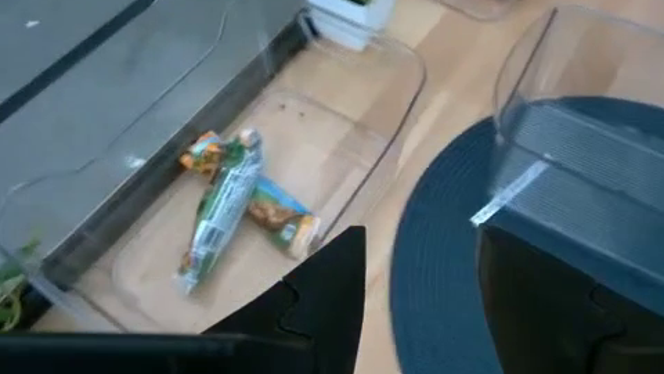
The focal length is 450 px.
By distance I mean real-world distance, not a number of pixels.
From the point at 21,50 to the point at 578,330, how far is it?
2084 mm

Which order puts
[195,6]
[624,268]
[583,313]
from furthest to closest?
[195,6], [624,268], [583,313]

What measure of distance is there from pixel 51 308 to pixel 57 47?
1677 mm

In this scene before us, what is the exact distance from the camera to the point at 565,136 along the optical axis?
15.51 inches

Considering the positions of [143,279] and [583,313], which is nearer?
[583,313]

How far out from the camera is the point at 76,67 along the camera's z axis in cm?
164.1

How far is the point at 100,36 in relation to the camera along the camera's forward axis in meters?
1.712

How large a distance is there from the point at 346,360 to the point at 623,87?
46.2cm

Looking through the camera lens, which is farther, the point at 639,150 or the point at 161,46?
the point at 161,46

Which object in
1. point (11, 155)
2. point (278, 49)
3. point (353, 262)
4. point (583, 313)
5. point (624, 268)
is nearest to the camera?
point (583, 313)

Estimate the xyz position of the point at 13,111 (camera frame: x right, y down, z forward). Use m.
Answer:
(-1.060, -0.254, 1.558)

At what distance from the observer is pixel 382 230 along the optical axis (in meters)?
0.364

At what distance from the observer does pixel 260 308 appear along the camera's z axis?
0.220 ft

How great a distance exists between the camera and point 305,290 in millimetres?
72

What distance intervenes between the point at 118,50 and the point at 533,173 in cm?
167.7

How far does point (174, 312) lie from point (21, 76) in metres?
1.687

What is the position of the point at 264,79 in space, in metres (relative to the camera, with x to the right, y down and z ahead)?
(-0.064, -0.105, 0.439)

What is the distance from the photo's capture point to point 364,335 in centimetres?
32.5

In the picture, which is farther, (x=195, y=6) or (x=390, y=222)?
(x=195, y=6)

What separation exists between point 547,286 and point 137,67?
1768mm

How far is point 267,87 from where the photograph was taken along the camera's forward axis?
0.444 metres

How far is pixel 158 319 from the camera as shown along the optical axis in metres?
0.342

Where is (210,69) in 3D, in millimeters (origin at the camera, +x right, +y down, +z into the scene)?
(-110, -108, 417)
